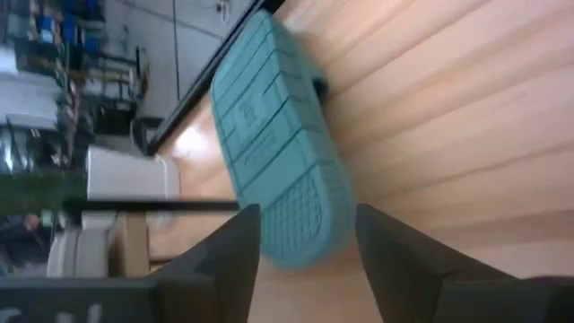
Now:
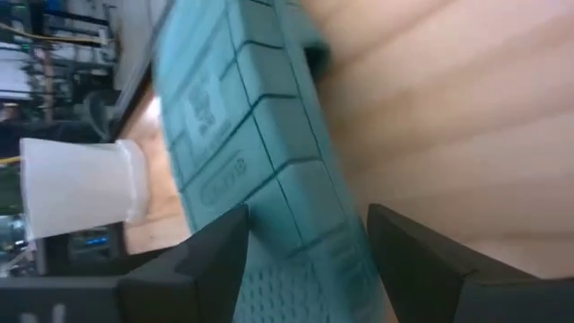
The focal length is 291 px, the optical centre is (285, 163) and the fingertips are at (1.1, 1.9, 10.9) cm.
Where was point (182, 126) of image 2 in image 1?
[234, 125]
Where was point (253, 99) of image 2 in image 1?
[283, 100]
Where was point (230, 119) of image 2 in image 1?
[267, 116]
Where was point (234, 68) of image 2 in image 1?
[272, 87]
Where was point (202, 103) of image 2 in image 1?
[249, 109]
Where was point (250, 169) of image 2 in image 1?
[277, 140]
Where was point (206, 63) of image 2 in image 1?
[254, 86]
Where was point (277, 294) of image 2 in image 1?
[291, 209]
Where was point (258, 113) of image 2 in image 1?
[286, 106]
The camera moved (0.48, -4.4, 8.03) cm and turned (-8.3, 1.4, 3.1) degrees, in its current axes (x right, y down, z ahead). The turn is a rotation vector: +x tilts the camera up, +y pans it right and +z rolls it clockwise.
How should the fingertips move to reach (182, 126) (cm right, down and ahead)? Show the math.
In image 1: (234, 125)
Lens distortion: small
With the camera's turn undone = (234, 125) rotated by (8.3, -1.4, -3.1) degrees = (222, 84)
Shift in y = 84 − 126 = -42 px
Pixels from centre = 84 − 163 = -79 px
Depth = (focal length × move down − pixels from centre × move ahead) ÷ shift = (291 × (-4.4) − (-79) × 8.03) ÷ (-42) = (-1280.4 − (-634.37)) ÷ (-42) = -646.03 ÷ (-42) = 15.4 cm
Right of the camera = (x − centre x) × depth ÷ focal length = (182 − 285) × 15.4 ÷ 291 = -5.5 cm
Down from the camera = (y − centre y) × depth ÷ focal length = (126 − 163) × 15.4 ÷ 291 = -2.0 cm
From the fingertips = (right, down, depth) − fingertips = (-5.5, -2.0, 15.4) − (1.1, 1.9, 10.9) = (-6.6, -3.9, 4.5) cm
Between the fingers? no
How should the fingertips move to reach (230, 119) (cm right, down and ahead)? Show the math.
In image 1: (267, 116)
Lens distortion: small
With the camera's turn undone = (267, 116) rotated by (8.3, -1.4, -3.1) degrees = (255, 73)
Shift in y = 73 − 119 = -46 px
Pixels from centre = 73 − 163 = -90 px
Depth = (focal length × move down − pixels from centre × move ahead) ÷ shift = (291 × (-4.4) − (-90) × 8.03) ÷ (-46) = (-1280.4 − (-722.7)) ÷ (-46) = -557.7 ÷ (-46) = 12.1 cm
Right of the camera = (x − centre x) × depth ÷ focal length = (230 − 285) × 12.1 ÷ 291 = -2.3 cm
Down from the camera = (y − centre y) × depth ÷ focal length = (119 − 163) × 12.1 ÷ 291 = -1.8 cm
From the fingertips = (right, down, depth) − fingertips = (-2.3, -1.8, 12.1) − (1.1, 1.9, 10.9) = (-3.4, -3.7, 1.2) cm
Between the fingers? no
